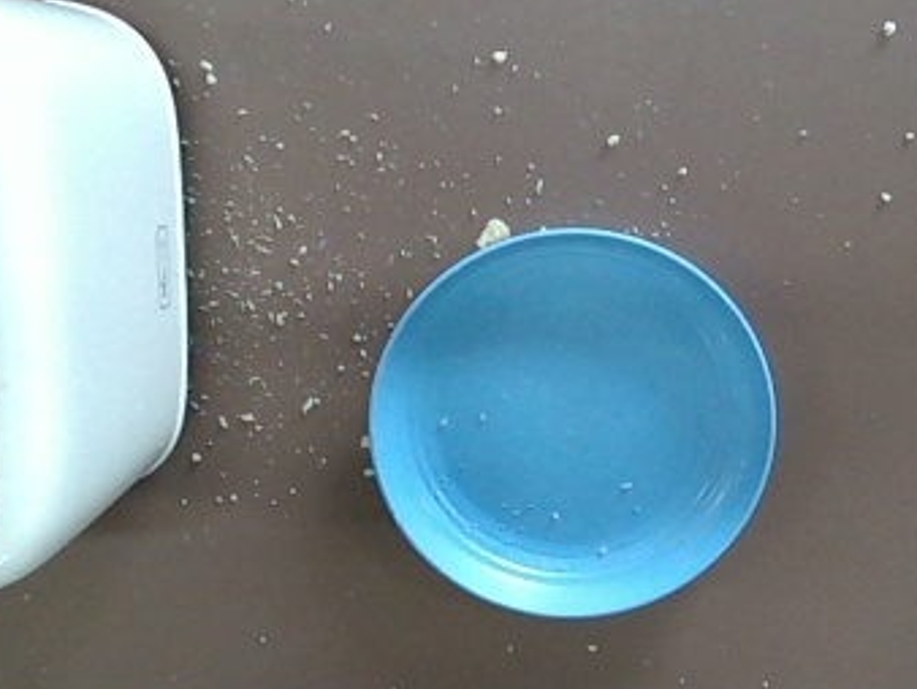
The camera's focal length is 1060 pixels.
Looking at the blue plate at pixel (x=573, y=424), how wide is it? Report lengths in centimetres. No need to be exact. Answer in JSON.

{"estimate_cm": 20}

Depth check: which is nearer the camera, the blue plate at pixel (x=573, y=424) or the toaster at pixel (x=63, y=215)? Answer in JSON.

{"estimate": "toaster"}

